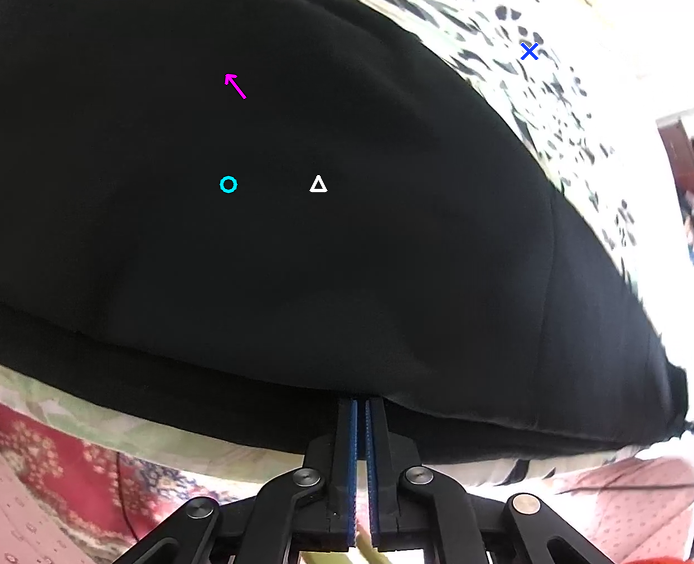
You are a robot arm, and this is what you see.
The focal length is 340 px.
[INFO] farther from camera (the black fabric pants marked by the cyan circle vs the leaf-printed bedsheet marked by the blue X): leaf-printed bedsheet
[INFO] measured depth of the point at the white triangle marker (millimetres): 139
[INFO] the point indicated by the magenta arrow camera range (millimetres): 129
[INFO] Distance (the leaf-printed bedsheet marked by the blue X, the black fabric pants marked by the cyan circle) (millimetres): 464
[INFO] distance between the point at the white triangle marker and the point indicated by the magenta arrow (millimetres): 69
